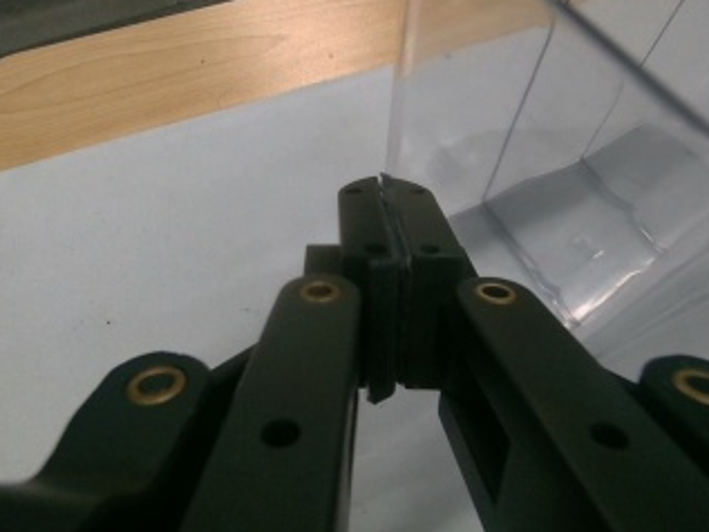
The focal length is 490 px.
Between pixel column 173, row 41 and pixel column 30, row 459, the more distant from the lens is pixel column 173, row 41.
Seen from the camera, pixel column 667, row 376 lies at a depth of six centimetres.
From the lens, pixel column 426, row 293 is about nine centimetres away.
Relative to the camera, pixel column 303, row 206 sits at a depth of sixteen centimetres.
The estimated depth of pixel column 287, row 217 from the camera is sixteen centimetres.
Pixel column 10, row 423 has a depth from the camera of thirteen centimetres.
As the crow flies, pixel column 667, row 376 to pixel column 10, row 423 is fifteen centimetres.
